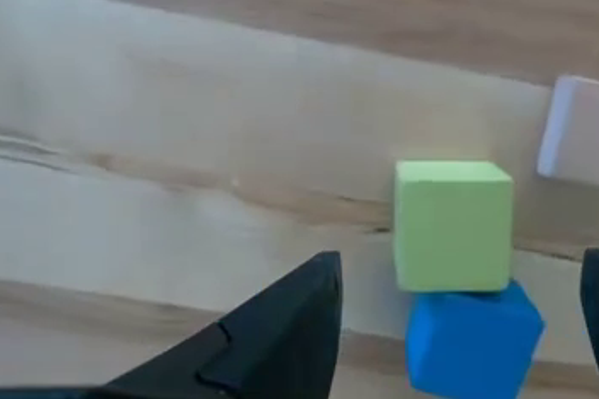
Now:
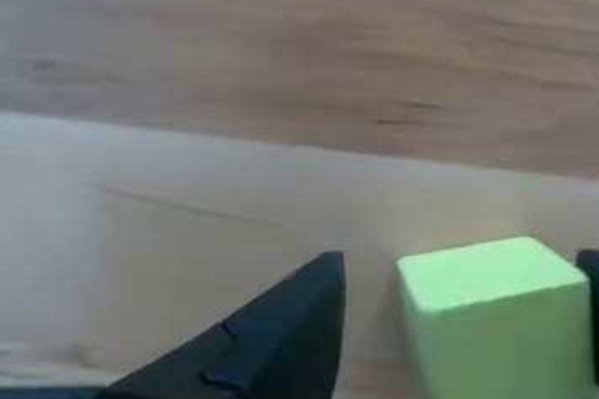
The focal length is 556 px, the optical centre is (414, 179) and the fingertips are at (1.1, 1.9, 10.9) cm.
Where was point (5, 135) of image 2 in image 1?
[64, 6]
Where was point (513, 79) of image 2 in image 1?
out of view
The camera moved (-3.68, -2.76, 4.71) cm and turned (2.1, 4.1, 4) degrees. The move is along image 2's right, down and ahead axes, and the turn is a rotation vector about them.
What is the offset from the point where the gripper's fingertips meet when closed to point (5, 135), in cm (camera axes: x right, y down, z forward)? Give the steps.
In image 1: (64, 6)
Lens distortion: small
With the camera's turn undone = (64, 6) rotated by (-2.1, -4.1, -4) degrees = (-1, 47)
Disparity in y = 47 - 135 = -88 px
Pixels from centre = 47 - 179 = -132 px
Depth = (focal length * move down - pixels from centre * move ahead) / disparity = (556 * (-2.76) - (-132) * 4.71) / (-88) = (-1534.56 - (-621.72)) / (-88) = -912.84 / (-88) = 10.4 cm
Right of the camera = (x - centre x) * depth / focal length = (5 - 414) * 10.4 / 556 = -7.7 cm
Down from the camera = (y - centre y) * depth / focal length = (135 - 179) * 10.4 / 556 = -0.8 cm
From the fingertips = (right, down, depth) - fingertips = (-7.7, -0.8, 10.4) - (1.1, 1.9, 10.9) = (-8.8, -2.7, -0.5) cm
Would closing now pinch that exact spot? no
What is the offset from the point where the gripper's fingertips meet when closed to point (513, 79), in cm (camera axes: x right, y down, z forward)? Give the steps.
In image 1: out of view, so can't triangulate
Estimated depth: about 11.7 cm
Right of the camera = (x - centre x) * depth / focal length = (513 - 414) * 11.7 / 556 = 2.1 cm
Down from the camera = (y - centre y) * depth / focal length = (79 - 179) * 11.7 / 556 = -2.1 cm
From the fingertips = (right, down, depth) - fingertips = (2.1, -2.1, 11.7) - (1.1, 1.9, 10.9) = (1.0, -4.0, 0.8) cm
Would closing now pinch that exact spot? no
